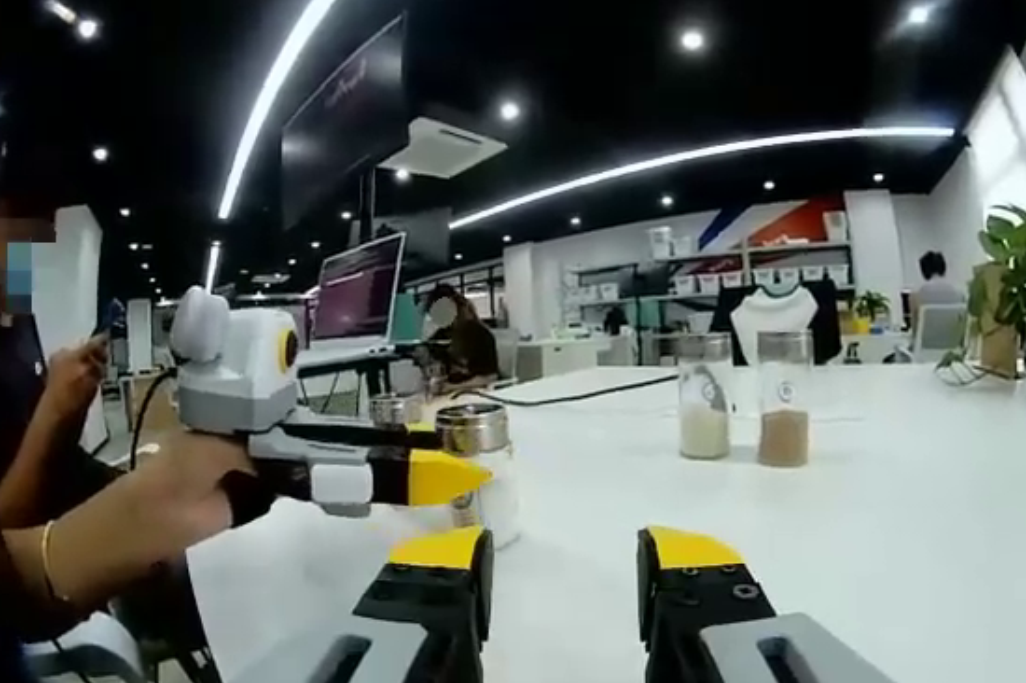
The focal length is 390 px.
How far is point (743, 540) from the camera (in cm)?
20.8
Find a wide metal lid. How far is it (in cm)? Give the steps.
Pixel: (471, 430)
Endpoints: (437, 429), (508, 429)
Span in the image = 508 - 437 = 71 px
Physical span: about 4.4 cm
Depth = focal length * physical span / span in the image = 390 * 4.4 / 71 = 24.2 cm
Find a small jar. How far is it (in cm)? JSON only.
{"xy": [704, 355], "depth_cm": 35.0}
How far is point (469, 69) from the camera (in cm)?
229.8
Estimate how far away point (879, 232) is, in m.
3.572
